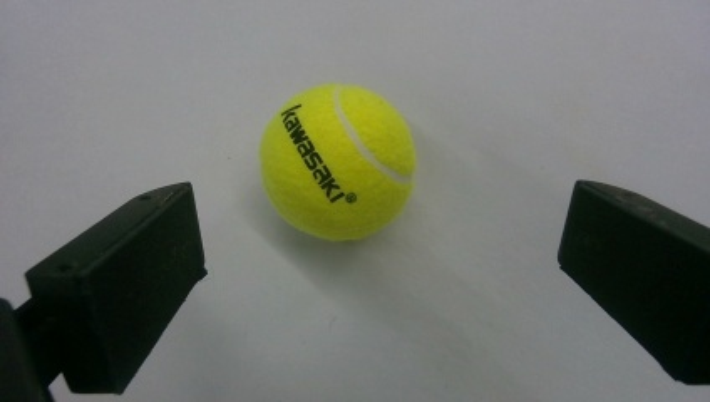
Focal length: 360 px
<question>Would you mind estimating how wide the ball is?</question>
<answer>approx. 6.0 cm</answer>
